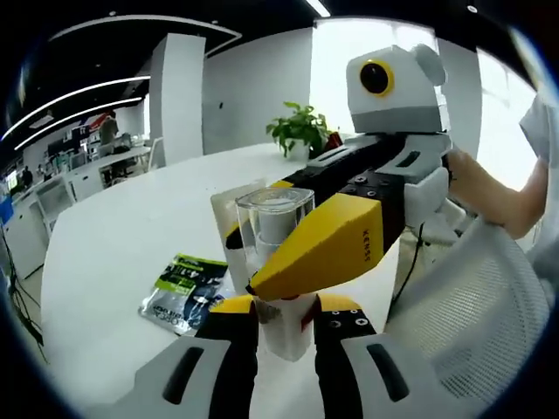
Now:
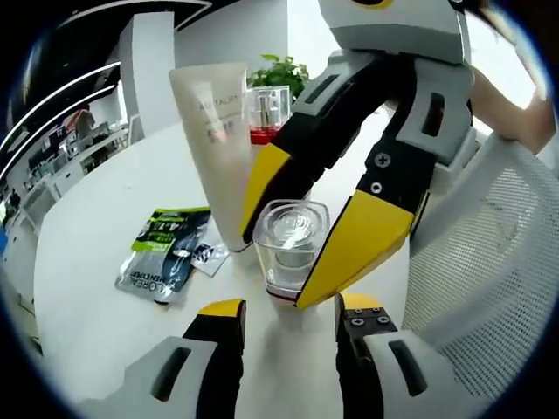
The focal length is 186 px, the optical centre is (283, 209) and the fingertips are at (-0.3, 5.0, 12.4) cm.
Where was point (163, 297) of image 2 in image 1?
[183, 331]
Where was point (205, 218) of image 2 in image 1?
[222, 272]
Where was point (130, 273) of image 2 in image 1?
[153, 306]
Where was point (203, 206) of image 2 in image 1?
[221, 261]
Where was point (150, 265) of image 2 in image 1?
[173, 304]
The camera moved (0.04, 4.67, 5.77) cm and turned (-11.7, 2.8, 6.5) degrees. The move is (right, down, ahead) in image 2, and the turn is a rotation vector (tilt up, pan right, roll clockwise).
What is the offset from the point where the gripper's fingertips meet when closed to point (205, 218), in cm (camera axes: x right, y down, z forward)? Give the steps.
In image 1: (222, 272)
Lens distortion: too large to triangulate
Depth by eye ~ 24.8 cm
Right of the camera ~ -11.1 cm
Down from the camera ~ 1.3 cm
Offset = (right, down, depth) - fingertips = (-11.1, 1.3, 24.8) - (-0.3, 5.0, 12.4) = (-10.8, -3.7, 12.4) cm
If I closed now, would that point be between the fingertips? no
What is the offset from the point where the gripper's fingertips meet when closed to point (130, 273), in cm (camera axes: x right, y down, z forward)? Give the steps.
In image 1: (153, 306)
Lens distortion: too large to triangulate
Depth by eye ~ 16.7 cm
Right of the camera ~ -19.7 cm
Down from the camera ~ 8.2 cm
Offset = (right, down, depth) - fingertips = (-19.7, 8.2, 16.7) - (-0.3, 5.0, 12.4) = (-19.4, 3.2, 4.3) cm
If I closed now, would that point be between the fingertips? no
